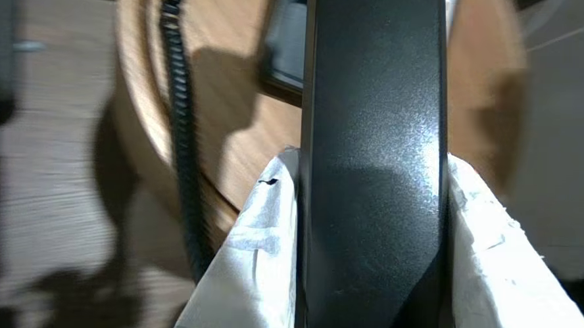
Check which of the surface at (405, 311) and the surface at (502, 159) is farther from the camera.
Between the surface at (405, 311) and the surface at (502, 159), the more distant from the lens is the surface at (502, 159).
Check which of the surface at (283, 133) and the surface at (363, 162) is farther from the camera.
Between the surface at (283, 133) and the surface at (363, 162), the more distant from the lens is the surface at (283, 133).
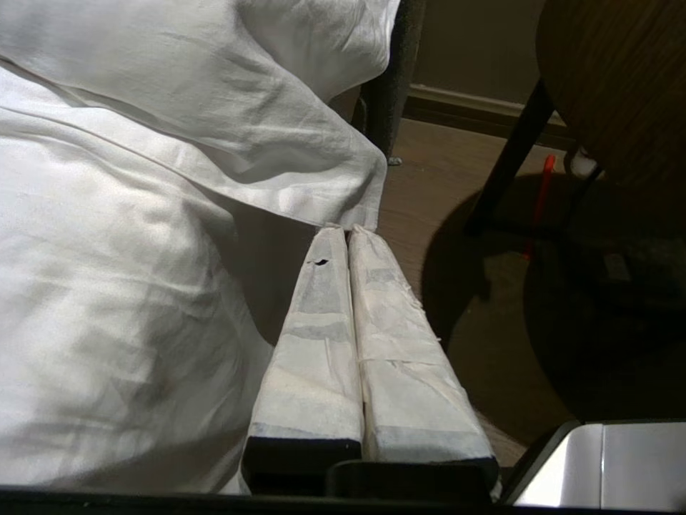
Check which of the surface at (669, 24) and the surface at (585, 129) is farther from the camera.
Between the surface at (669, 24) and the surface at (585, 129), the more distant from the lens is the surface at (585, 129).
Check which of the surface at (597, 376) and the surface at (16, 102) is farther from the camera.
Between the surface at (597, 376) and the surface at (16, 102), the more distant from the lens is the surface at (597, 376).
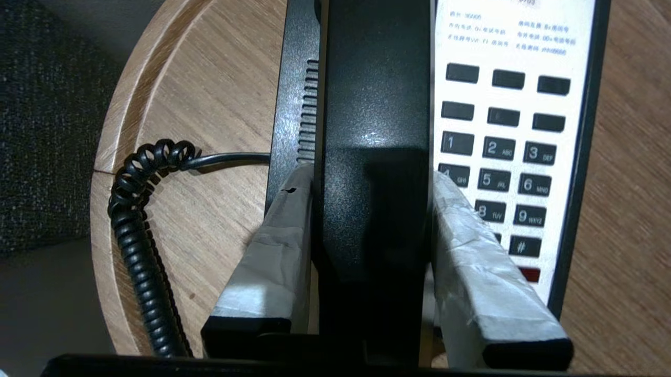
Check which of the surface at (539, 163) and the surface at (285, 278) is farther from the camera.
Between the surface at (539, 163) and the surface at (285, 278), the more distant from the lens is the surface at (539, 163).
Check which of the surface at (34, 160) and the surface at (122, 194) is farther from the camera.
Between the surface at (34, 160) and the surface at (122, 194), the more distant from the lens is the surface at (34, 160).
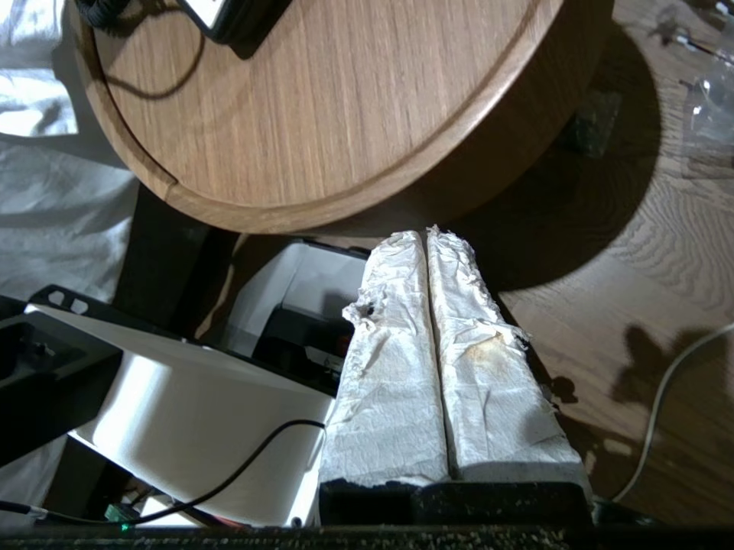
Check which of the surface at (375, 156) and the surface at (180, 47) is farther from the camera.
Between the surface at (375, 156) and the surface at (180, 47), the more distant from the lens is the surface at (180, 47).
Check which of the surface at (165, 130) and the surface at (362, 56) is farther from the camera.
Between the surface at (165, 130) and the surface at (362, 56), the more distant from the lens is the surface at (165, 130).
